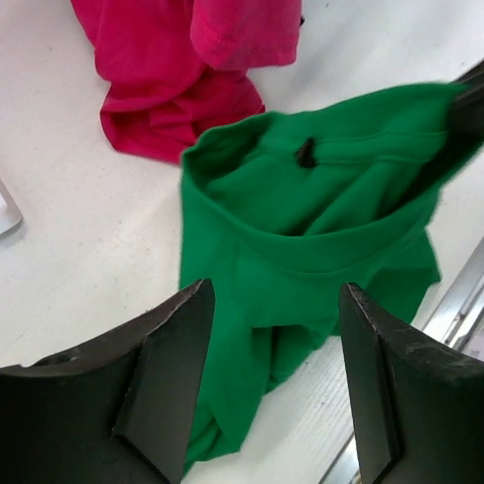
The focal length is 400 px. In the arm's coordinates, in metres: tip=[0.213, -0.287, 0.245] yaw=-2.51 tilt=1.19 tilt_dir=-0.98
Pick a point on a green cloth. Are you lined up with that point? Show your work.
Green cloth: pixel (331, 242)
Where the gripper would land if it went straight down: (265, 317)
Offset right in the image ≈ 0.024 m
Offset up in the image ≈ 0.024 m
Image right, in the arm's axes = (cos(yaw), sin(yaw)) = (cos(-2.51), sin(-2.51)) = (-0.807, -0.590)
Image up, in the arm's axes = (-sin(yaw), cos(yaw)) = (0.590, -0.807)
Move = offset right × image right + offset up × image up = 0.024 × (-0.807, -0.590) + 0.024 × (0.590, -0.807) = (-0.005, -0.034) m
New position = tip + move = (0.213, -0.287) + (-0.005, -0.034) = (0.208, -0.321) m
Length of the move = √((-0.005)² + (-0.034)²) = 0.034 m
Lined up (within 0.02 m)? 0.034 ≥ 0.02, so no
